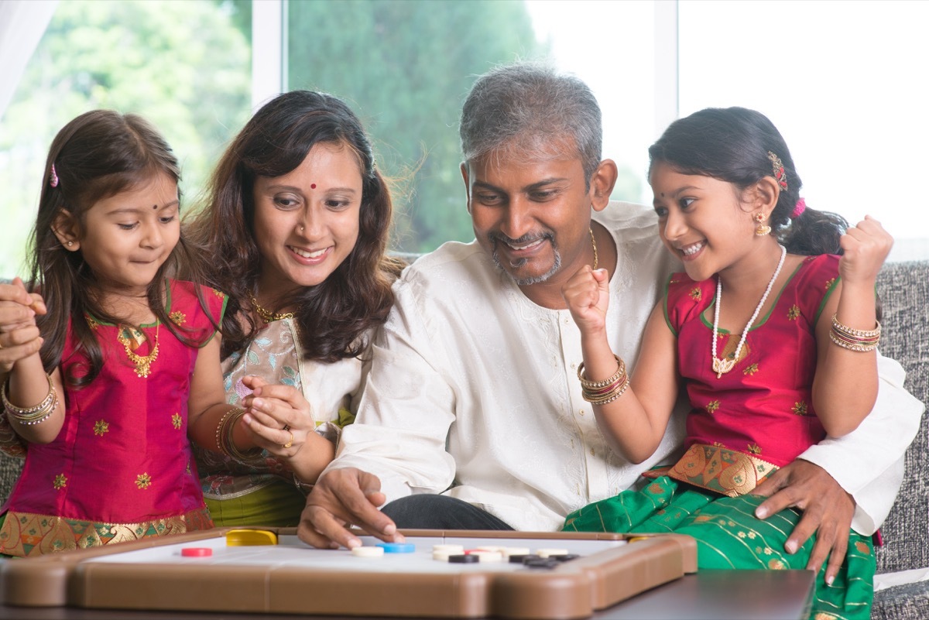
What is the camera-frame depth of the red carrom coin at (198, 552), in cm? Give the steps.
Edges: (180, 552), (212, 552)
Real size across the line of sight ≈ 3.8 cm
Apparent size = 212 - 180 = 32 px
Focal length ≈ 970 px
Depth = focal length * real size / apparent size = 970 * 3.8 / 32 = 115.2 cm
